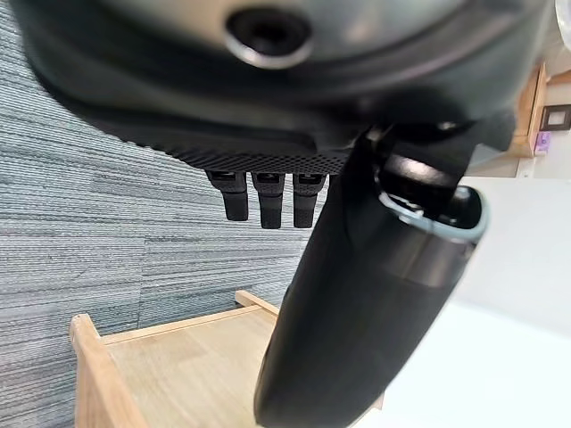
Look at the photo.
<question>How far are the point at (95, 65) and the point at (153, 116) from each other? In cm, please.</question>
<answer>1.2 cm</answer>
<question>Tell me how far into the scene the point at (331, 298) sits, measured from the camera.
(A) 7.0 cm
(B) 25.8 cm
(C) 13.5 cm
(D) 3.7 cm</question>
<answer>A</answer>
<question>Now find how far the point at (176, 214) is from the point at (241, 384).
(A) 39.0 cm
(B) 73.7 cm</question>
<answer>A</answer>
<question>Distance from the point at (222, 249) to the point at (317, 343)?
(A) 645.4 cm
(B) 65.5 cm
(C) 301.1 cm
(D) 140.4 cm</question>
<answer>B</answer>
